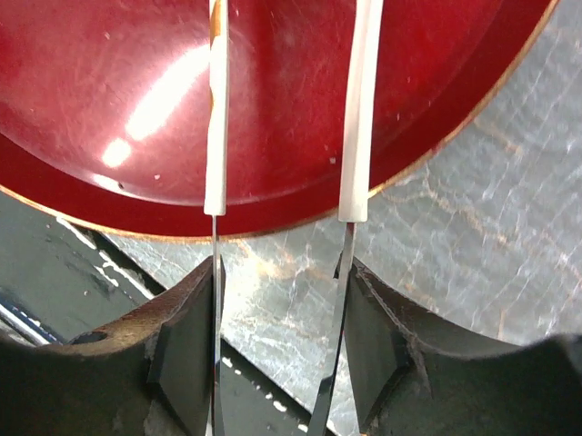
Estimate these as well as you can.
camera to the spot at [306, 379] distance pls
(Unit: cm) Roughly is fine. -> 22 cm
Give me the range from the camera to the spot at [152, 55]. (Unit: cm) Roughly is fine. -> 17 cm
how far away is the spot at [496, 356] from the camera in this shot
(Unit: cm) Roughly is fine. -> 4 cm
